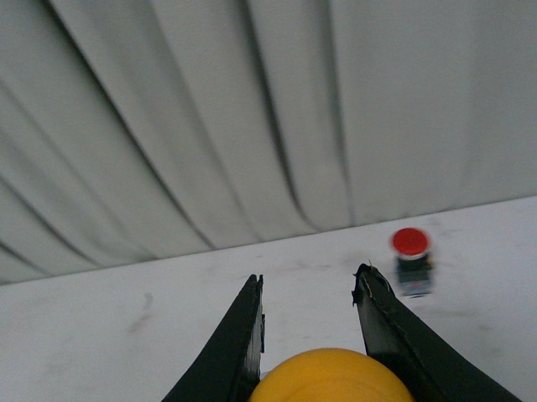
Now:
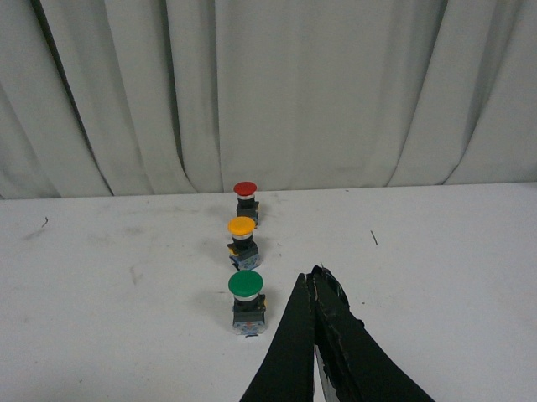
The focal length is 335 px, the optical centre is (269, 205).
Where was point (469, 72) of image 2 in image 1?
out of view
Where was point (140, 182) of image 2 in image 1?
[245, 232]
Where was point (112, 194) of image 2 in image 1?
[214, 249]
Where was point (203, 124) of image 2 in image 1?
[321, 148]
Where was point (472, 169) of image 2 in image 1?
out of view
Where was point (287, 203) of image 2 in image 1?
[461, 235]
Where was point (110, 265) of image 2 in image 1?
hidden
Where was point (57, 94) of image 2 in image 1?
[125, 150]
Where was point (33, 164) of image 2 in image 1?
[121, 231]
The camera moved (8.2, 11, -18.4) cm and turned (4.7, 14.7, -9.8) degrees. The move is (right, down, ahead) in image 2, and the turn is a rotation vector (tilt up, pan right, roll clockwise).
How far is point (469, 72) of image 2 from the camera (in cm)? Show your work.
Match in image 1: out of view, so can't triangulate
Estimated depth ~ 53.4 cm
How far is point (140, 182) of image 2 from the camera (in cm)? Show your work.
Match in image 1: (245, 232)
Lens distortion: small
With the camera's turn undone = (245, 232) rotated by (-4.7, -14.7, 9.8) degrees = (148, 250)
Disparity in y = 250 - 182 = 68 px
Pixels from centre = 250 - 205 = 45 px
Depth = (focal length * move down - pixels from centre * move ahead) / disparity = (335 * 11 - 45 * (-18.4)) / 68 = (3685 - (-828)) / 68 = 4513 / 68 = 66.4 cm
